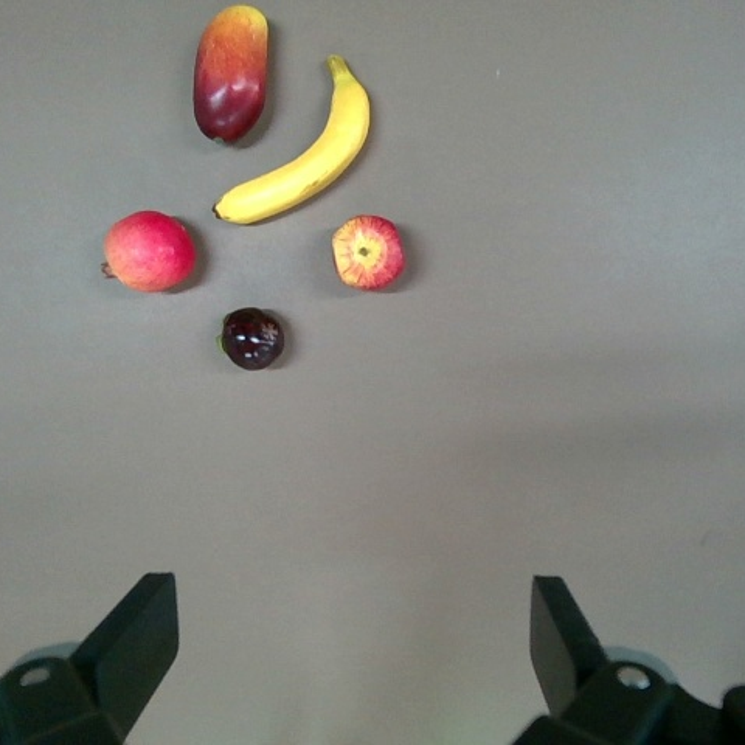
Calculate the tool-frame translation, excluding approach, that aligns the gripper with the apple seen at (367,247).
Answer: 12 mm left / 147 mm up
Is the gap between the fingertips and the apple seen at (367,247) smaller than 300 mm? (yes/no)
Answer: no
